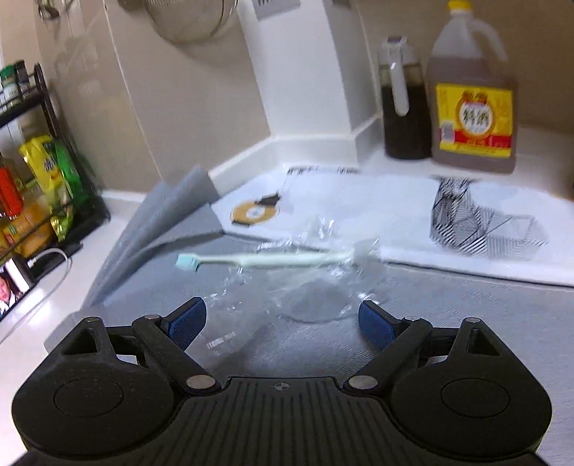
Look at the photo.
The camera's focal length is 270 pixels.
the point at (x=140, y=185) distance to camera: 356 millimetres
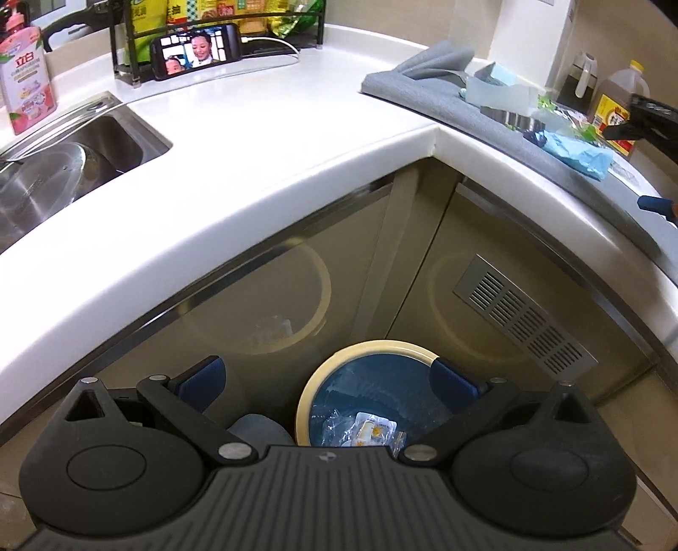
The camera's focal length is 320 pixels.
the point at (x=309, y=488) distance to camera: 50 millimetres
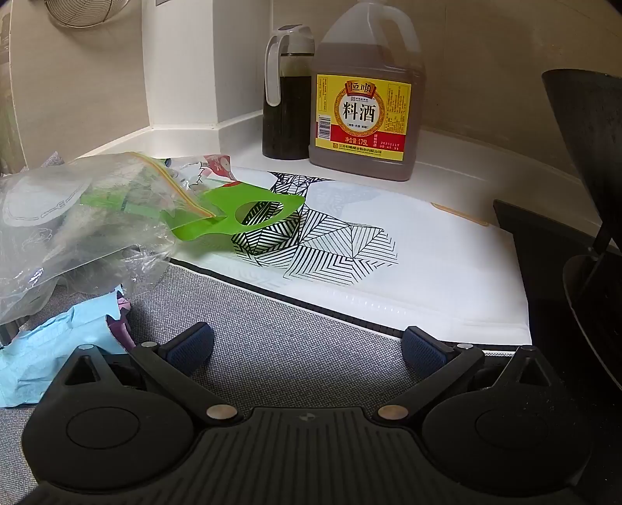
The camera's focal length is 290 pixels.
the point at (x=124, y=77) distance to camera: 311 millimetres
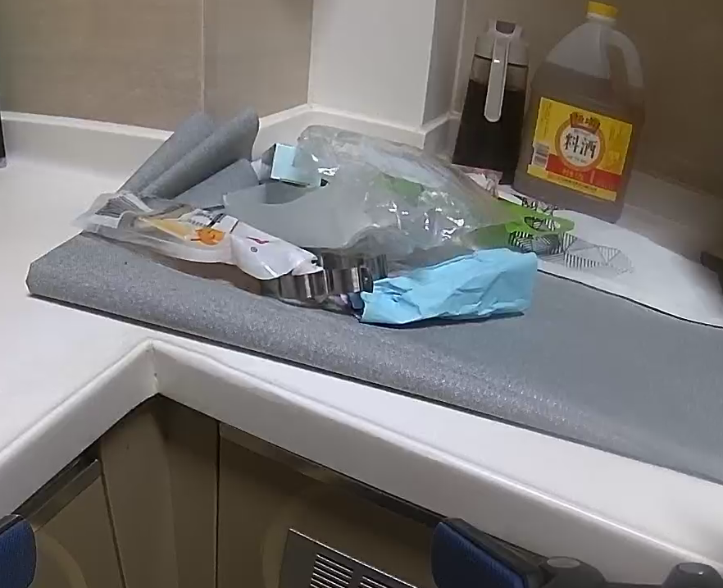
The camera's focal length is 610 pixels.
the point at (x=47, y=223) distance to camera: 511 millimetres
